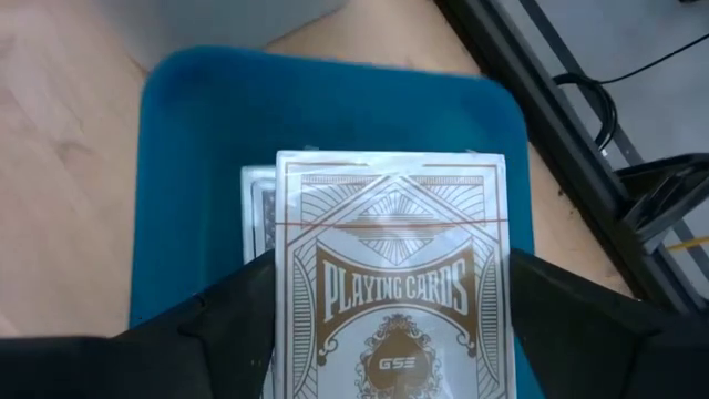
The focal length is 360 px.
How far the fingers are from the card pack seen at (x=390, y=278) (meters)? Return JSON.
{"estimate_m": 0.014}
